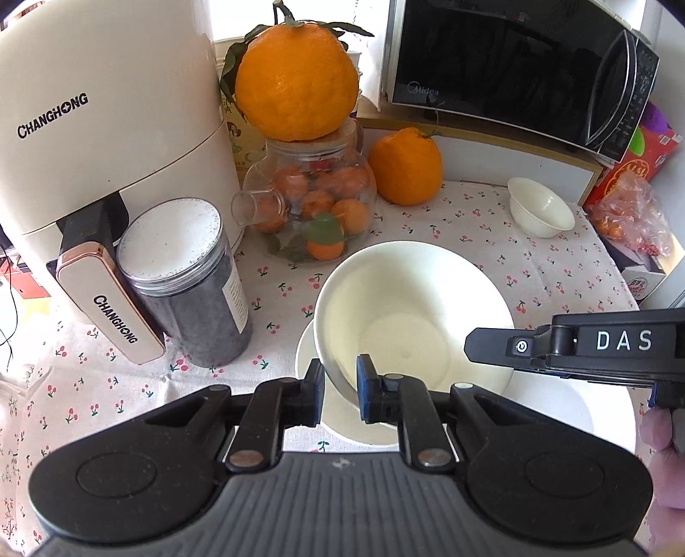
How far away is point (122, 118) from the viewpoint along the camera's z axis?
0.139 metres

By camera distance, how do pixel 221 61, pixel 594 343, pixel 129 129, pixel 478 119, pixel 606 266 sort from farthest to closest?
pixel 478 119 → pixel 606 266 → pixel 221 61 → pixel 129 129 → pixel 594 343

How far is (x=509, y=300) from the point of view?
312mm

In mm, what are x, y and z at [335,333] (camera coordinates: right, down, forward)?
(-3, 24, 174)

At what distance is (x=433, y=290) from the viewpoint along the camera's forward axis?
200mm

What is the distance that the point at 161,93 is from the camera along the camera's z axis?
0.152 meters

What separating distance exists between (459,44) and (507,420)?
1.240 feet

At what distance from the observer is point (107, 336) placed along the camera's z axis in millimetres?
174

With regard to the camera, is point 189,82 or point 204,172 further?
point 204,172

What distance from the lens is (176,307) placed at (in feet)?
0.582

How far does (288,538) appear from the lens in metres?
0.038

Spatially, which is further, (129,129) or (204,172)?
(204,172)

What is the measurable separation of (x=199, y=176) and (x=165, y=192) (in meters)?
0.030

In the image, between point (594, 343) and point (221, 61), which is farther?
point (221, 61)

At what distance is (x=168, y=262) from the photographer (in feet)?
0.524

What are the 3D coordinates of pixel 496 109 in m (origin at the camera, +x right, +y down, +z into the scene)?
(0.203, -0.235, 0.327)

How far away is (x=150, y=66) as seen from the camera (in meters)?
0.135

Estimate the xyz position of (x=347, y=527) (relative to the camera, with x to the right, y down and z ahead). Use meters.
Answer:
(0.001, 0.039, 0.042)

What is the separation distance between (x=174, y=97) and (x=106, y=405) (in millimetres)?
252

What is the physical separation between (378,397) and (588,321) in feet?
0.267

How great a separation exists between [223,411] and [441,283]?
155mm

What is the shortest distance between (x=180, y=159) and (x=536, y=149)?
20.12 inches

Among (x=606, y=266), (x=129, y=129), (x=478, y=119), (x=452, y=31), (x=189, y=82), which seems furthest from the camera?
(x=478, y=119)
